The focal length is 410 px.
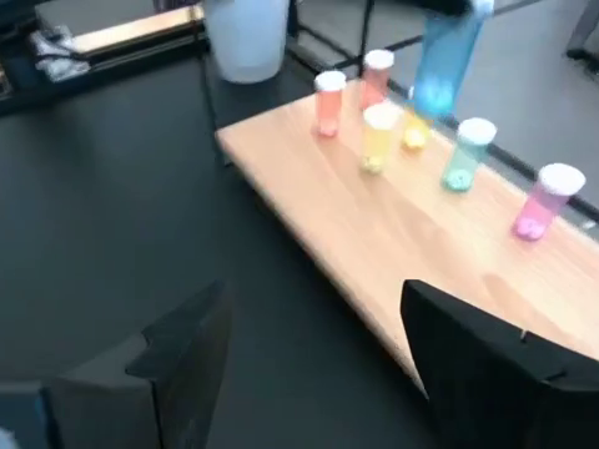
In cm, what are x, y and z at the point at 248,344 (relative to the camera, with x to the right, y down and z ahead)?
(-4.2, 9.8, 32.6)

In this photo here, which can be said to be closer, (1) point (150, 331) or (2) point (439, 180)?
(1) point (150, 331)

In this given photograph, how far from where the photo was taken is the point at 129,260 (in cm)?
37.8

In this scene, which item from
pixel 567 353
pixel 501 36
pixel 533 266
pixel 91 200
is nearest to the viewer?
pixel 567 353

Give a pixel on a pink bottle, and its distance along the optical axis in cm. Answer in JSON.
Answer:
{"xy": [331, 102], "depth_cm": 39.7}

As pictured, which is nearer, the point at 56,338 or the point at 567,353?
the point at 567,353

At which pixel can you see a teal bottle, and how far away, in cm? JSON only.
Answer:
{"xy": [468, 154], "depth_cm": 34.7}

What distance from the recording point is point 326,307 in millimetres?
348

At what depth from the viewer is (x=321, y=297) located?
0.35 metres

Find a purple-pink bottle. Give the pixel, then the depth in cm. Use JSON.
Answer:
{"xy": [548, 201], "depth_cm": 30.9}

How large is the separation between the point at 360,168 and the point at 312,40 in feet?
7.46

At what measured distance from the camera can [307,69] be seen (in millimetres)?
597

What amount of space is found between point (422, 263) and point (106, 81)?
0.53 m

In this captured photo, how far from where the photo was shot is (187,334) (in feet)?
0.23

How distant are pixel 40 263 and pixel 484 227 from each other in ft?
1.34

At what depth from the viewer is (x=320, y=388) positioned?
30.4 centimetres

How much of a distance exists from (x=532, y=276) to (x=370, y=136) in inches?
6.75

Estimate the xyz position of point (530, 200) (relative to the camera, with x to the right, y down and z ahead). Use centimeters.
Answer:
(17.9, -1.9, 32.2)

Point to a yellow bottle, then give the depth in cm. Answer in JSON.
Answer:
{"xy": [381, 135], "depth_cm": 35.9}

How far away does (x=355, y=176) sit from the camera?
38.6 cm

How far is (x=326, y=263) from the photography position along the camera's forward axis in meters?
0.33
